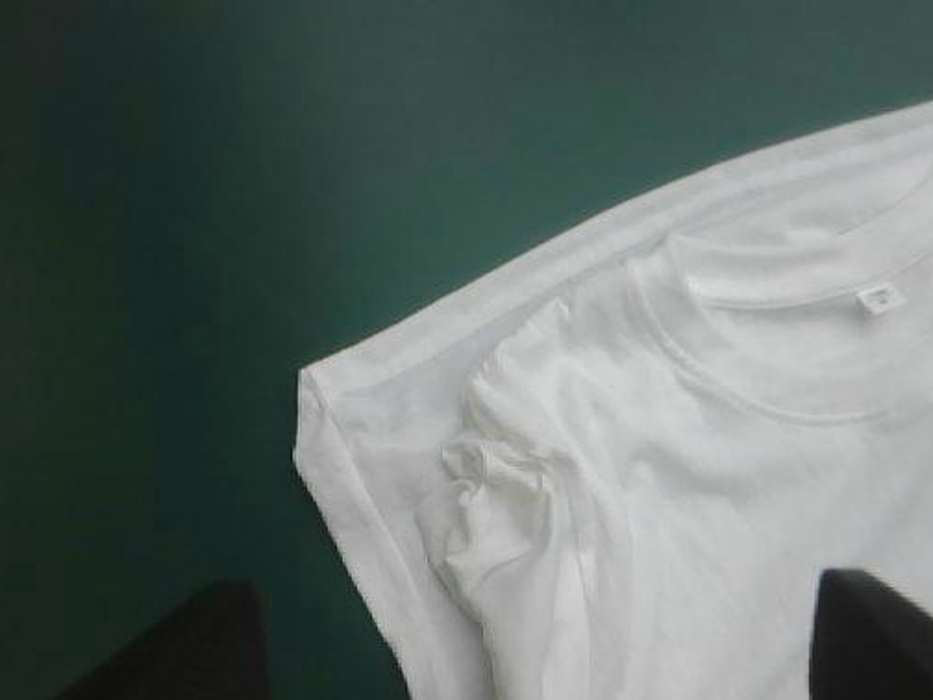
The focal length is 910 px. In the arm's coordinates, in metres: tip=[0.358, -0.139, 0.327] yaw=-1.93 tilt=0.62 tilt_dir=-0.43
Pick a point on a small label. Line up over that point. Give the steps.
Small label: pixel (882, 295)
Where the gripper would land: (508, 642)
Offset right in the image ≈ 0.163 m
Offset up in the image ≈ 0.139 m
Image right, in the arm's axes = (cos(yaw), sin(yaw)) = (cos(-1.93), sin(-1.93)) = (-0.352, -0.936)
Image up, in the arm's axes = (-sin(yaw), cos(yaw)) = (0.936, -0.352)
Move = offset right · image right + offset up · image up = 0.163 · (-0.352, -0.936) + 0.139 · (0.936, -0.352) = (0.073, -0.201) m
Target = tip + move = (0.358, -0.139) + (0.073, -0.201) = (0.431, -0.340) m
Length of the move = √(0.073² + (-0.201)²) = 0.214 m
Lined up before the move (within 0.02 m)? 0.214 ≥ 0.02, so no
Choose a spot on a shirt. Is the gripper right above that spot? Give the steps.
Shirt: pixel (780, 482)
Where the gripper would land: (508, 642)
Offset right in the image ≈ 0.113 m
Offset up in the image ≈ 0.061 m
Image right, in the arm's axes = (cos(yaw), sin(yaw)) = (cos(-1.93), sin(-1.93)) = (-0.352, -0.936)
Image up, in the arm's axes = (-sin(yaw), cos(yaw)) = (0.936, -0.352)
Move = offset right · image right + offset up · image up = 0.113 · (-0.352, -0.936) + 0.061 · (0.936, -0.352) = (0.017, -0.127) m
Target = tip + move = (0.358, -0.139) + (0.017, -0.127) = (0.375, -0.266) m
Length of the move = √(0.017² + (-0.127)²) = 0.128 m
Lined up (within 0.02 m)? 0.128 ≥ 0.02, so no
